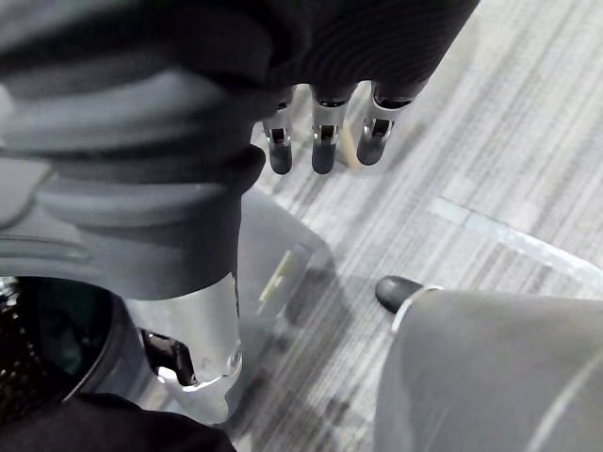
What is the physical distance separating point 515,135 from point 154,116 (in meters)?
0.712

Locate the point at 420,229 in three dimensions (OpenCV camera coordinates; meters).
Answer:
(0.257, -0.014, 0.574)

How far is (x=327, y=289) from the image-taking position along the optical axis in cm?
59.5

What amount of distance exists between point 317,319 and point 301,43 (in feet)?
1.874

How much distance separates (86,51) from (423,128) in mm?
661

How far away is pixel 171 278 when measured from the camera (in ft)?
0.275

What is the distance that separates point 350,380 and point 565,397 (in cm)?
52.9

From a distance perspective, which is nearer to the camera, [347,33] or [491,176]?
[347,33]

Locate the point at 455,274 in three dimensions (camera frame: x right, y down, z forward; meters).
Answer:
(0.312, 0.074, 0.547)

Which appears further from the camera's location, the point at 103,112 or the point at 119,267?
the point at 119,267

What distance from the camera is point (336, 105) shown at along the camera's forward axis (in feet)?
0.525

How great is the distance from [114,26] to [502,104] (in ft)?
2.401

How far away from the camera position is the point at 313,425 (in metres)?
0.571

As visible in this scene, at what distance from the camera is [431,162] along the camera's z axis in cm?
58.6

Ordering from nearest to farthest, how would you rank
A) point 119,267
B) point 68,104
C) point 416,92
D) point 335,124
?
1. point 68,104
2. point 119,267
3. point 416,92
4. point 335,124

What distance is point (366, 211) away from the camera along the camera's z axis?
60.2 cm

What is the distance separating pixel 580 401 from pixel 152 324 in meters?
0.148

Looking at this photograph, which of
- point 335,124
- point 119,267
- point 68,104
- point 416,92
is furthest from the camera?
point 335,124

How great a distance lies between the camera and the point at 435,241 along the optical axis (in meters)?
0.564

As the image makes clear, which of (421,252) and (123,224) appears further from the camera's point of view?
(421,252)

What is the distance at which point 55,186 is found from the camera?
61 mm

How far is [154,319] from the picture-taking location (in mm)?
92

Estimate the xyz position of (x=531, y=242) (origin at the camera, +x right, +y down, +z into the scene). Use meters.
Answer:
(0.447, 0.012, 0.529)
